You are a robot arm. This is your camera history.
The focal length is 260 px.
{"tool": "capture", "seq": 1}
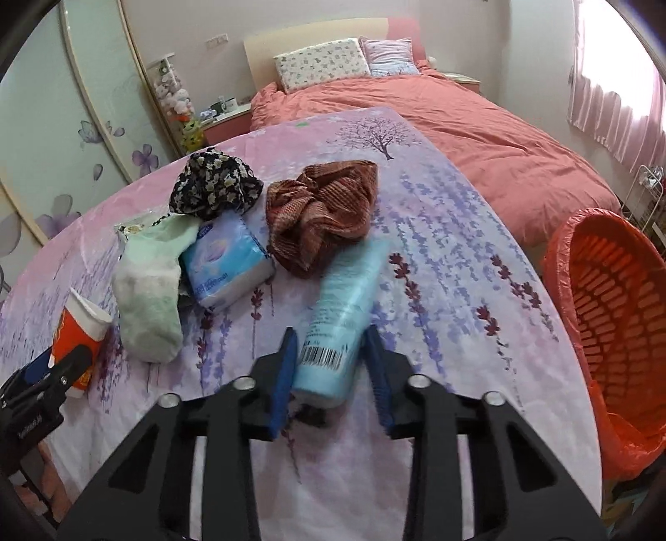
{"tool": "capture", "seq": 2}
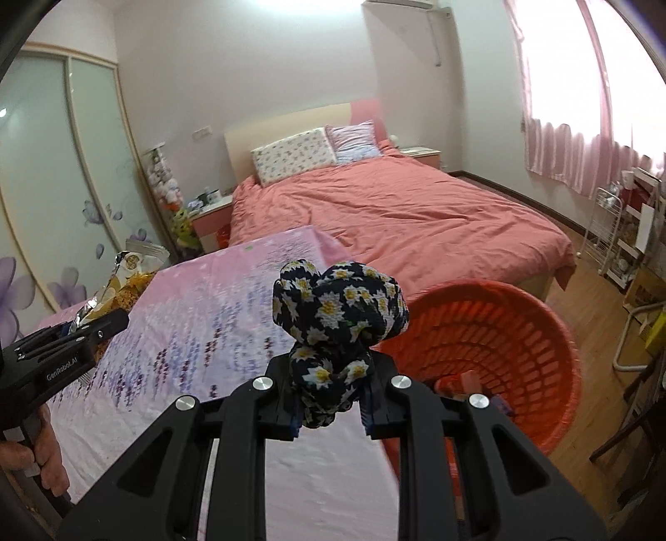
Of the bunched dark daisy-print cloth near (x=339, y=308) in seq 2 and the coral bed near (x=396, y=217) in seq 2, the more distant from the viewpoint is the coral bed.
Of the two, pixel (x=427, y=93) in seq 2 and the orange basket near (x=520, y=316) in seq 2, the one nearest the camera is the orange basket near (x=520, y=316) in seq 2.
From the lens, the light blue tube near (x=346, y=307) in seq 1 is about 0.119m away.
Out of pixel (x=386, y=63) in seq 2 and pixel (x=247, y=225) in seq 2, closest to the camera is pixel (x=247, y=225) in seq 2.
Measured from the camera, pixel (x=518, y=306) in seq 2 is 0.290m away.
